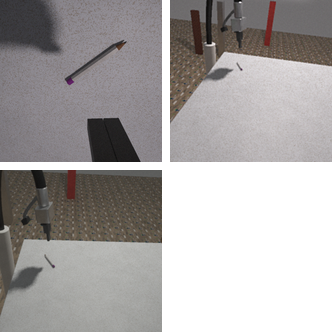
Which one is closer up, point x=79, y=153 or point x=74, y=73?
Answer:
point x=74, y=73
is point x=141, y=94 more distant from the lens than the pencil at x=95, y=63
True or false?
Answer:
true
Which is farther out, point x=60, y=68 or point x=64, y=156?
Answer:
point x=64, y=156
How far into the scene is point x=22, y=126, counting from the camera, in cm? Number only.
Answer:
29.6
Would you say point x=139, y=77 lies more than 20 cm from where the camera is? True or false?
Answer:
true
In three-dimensional space, how far apart are the pencil at x=95, y=63 and point x=60, y=68, in cm? Number only.
Answer:
5.9
